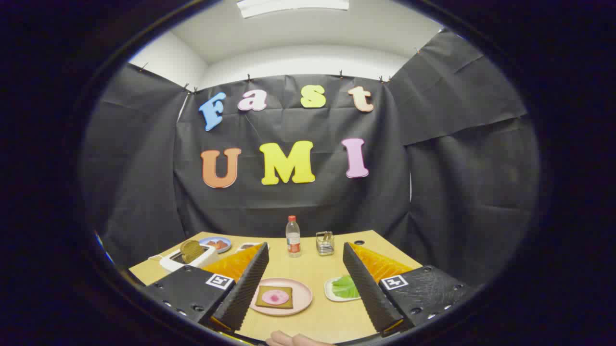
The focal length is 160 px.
distance between the blue plate at [216, 244] and the small white tray at [329, 290]	0.639m
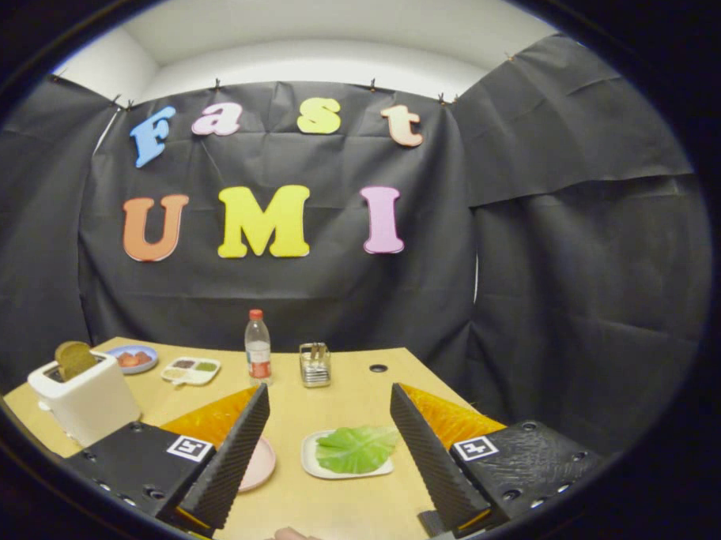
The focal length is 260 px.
distance between the point at [372, 93] and the greens at [354, 448]	1.592m
